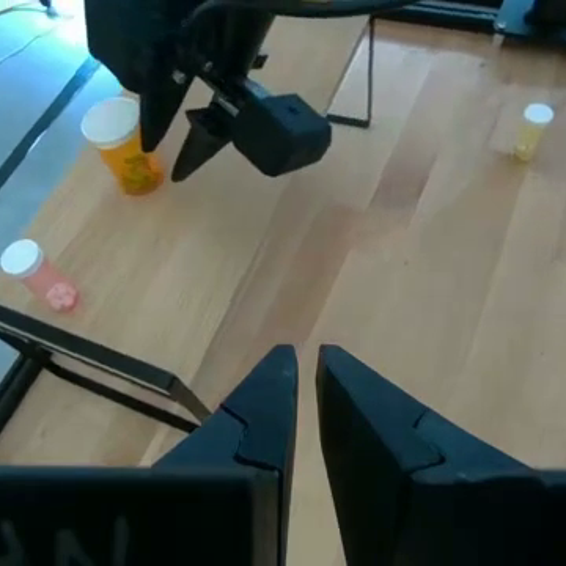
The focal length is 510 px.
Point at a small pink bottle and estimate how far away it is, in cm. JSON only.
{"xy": [25, 264], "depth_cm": 32.7}
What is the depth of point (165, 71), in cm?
28.3
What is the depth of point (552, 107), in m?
0.573
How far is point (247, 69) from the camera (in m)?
0.311
